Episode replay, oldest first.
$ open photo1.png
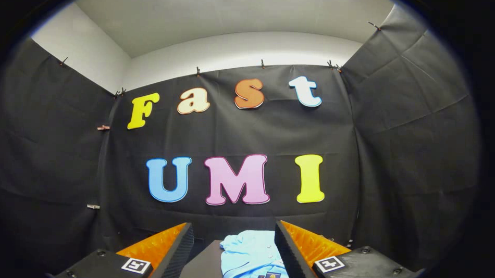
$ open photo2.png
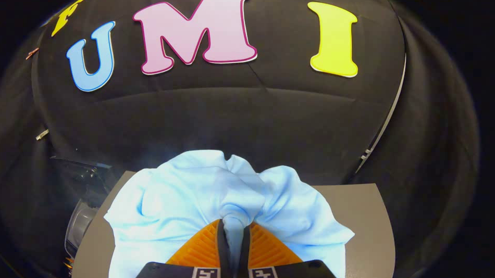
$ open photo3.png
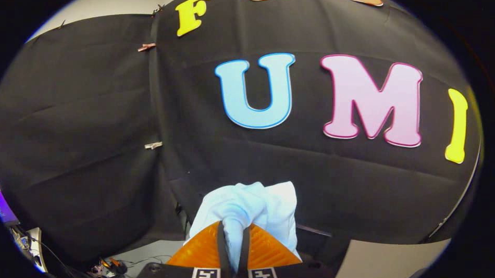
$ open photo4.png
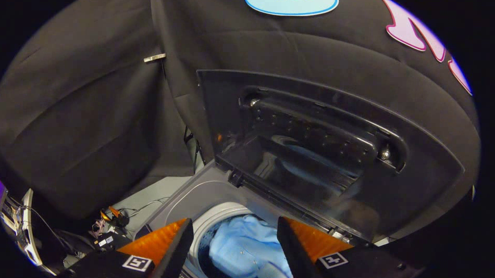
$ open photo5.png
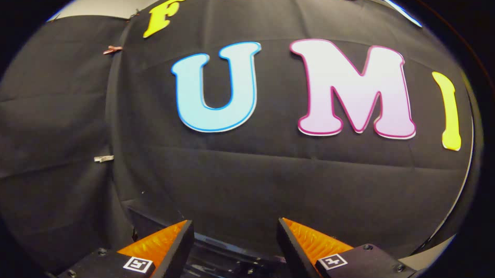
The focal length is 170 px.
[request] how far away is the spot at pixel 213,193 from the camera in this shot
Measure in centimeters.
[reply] Roughly 53 cm.
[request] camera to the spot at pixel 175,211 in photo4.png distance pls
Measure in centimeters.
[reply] 29 cm or so.
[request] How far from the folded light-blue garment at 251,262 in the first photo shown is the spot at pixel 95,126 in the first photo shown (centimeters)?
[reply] Roughly 153 cm in a straight line.
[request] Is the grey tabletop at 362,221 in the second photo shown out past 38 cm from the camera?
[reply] no
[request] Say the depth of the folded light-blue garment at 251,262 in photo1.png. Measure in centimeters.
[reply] About 31 cm.
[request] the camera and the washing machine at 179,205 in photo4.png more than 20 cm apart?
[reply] yes
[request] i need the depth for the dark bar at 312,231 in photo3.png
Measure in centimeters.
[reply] About 65 cm from the camera.
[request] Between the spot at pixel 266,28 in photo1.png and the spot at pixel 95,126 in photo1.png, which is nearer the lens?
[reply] That would be the spot at pixel 95,126 in photo1.png.
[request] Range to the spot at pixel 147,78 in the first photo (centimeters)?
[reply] Roughly 167 cm.
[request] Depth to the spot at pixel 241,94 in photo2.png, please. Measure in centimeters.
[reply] About 48 cm from the camera.
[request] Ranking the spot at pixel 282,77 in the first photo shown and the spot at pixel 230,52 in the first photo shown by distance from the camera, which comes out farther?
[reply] The spot at pixel 230,52 in the first photo shown, it's more distant.
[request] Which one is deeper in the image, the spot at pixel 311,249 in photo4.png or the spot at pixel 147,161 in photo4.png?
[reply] It's the spot at pixel 147,161 in photo4.png.
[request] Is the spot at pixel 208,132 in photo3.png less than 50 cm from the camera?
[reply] no
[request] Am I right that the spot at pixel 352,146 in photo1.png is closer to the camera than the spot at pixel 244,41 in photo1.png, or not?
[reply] yes
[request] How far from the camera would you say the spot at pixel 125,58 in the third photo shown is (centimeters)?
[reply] Roughly 72 cm.
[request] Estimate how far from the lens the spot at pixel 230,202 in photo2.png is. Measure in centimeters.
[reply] I'd say 14 cm.
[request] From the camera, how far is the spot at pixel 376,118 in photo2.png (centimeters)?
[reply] Around 49 cm.
